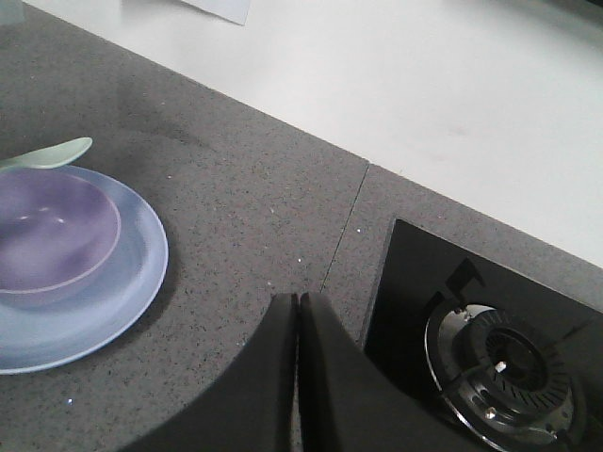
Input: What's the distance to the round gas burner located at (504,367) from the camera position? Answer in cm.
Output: 44.3cm
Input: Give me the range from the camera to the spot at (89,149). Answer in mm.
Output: 539mm
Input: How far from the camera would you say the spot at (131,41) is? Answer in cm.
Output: 69.2cm
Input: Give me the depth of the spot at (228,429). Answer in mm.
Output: 62mm
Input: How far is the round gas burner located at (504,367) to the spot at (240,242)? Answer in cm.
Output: 28.5cm
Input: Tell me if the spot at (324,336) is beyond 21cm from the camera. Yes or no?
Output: no
